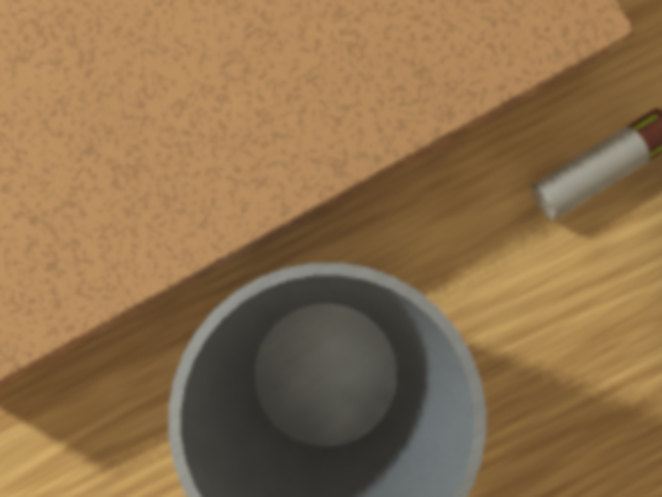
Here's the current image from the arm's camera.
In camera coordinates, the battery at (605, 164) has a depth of 25.3 centimeters.
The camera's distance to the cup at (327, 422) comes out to 26.1 centimeters.
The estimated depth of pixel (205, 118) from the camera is 22.8 centimeters.
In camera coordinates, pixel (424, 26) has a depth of 22.9 centimeters.
